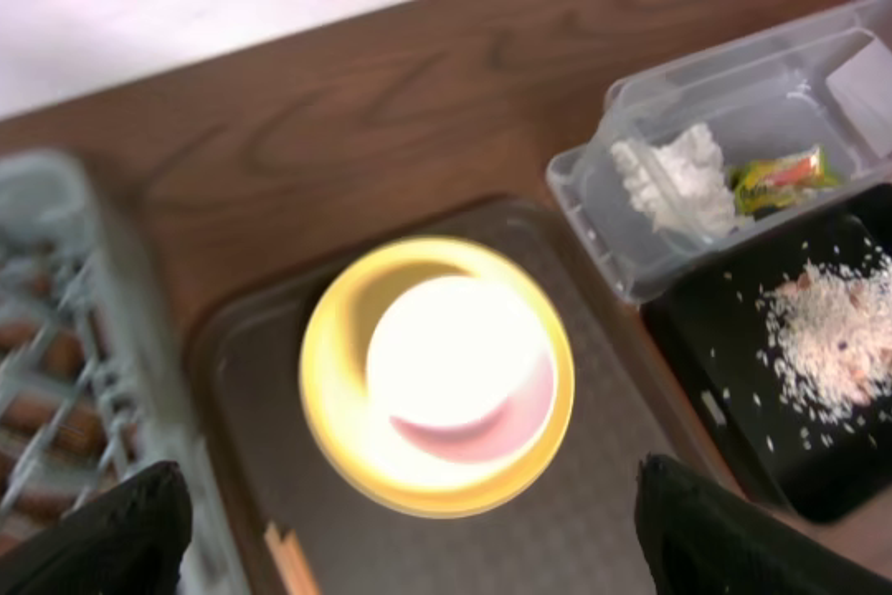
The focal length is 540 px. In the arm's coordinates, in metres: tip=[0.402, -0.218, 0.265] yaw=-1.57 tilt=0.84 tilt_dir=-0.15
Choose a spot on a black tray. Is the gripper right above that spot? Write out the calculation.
Black tray: at (821, 480)
Spot straight below the gripper: (336, 502)
Offset right in the picture ≈ 0.354 m
Offset up in the picture ≈ 0.017 m
Picture right, in the arm's axes = (cos(yaw), sin(yaw)) = (cos(-1.57), sin(-1.57)) = (0.001, -1.000)
Picture up, in the arm's axes = (-sin(yaw), cos(yaw)) = (1.000, 0.001)
Move = offset right × picture right + offset up × picture up = 0.354 × (0.001, -1.000) + 0.017 × (1.000, 0.001) = (0.017, -0.354) m
Goal = tip + move = (0.402, -0.218) + (0.017, -0.354) = (0.419, -0.572) m
Length of the move = √(0.017² + (-0.354)²) = 0.354 m
Lined up (within 0.02 m)? 0.354 ≥ 0.02, so no
